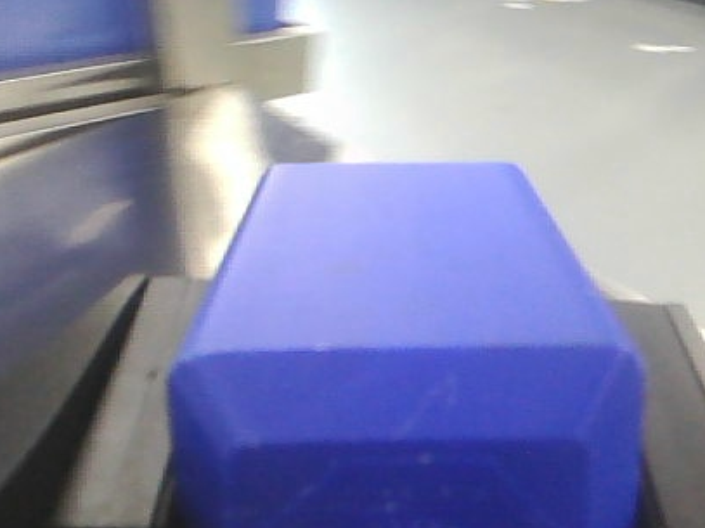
> Say the depth of pixel 265,489. Round it.
8 cm.
> When you look at this picture and think about how far things are from the camera, which would you say is nearer, pixel 697,250 or pixel 620,168?
Pixel 697,250.
> Looking at this photo, what's the depth of pixel 317,369? Round it.
8 cm.
> I need to know which of pixel 664,495 and pixel 683,222 is farther from the camera.
Pixel 683,222.
> how far away is pixel 664,495 from pixel 503,340
Round it.
2 cm.
> Estimate how far from the lens pixel 503,340 is. Round it.
8 cm.
